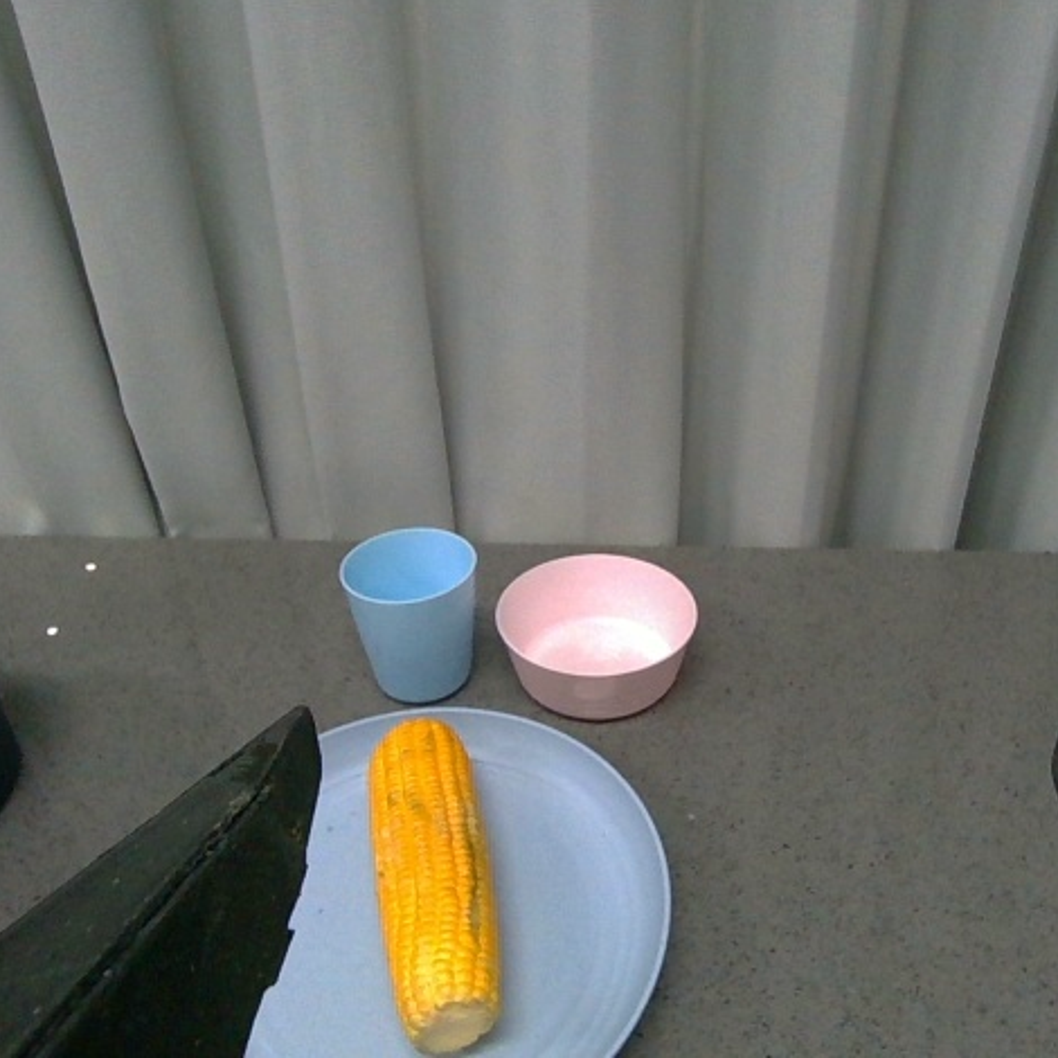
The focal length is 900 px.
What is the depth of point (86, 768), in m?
0.492
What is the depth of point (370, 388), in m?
0.614
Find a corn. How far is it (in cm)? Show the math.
Position in the image: (428, 879)
Endpoints: (376, 892), (492, 877)
Span in pixels = √((492 - 376)² + (892 - 877)²) = 117 px
Real span ≈ 4.9 cm
Distance from the camera = focal length × real span / span in pixels = 900 × 4.9 / 117 = 37.7 cm
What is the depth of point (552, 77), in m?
0.516
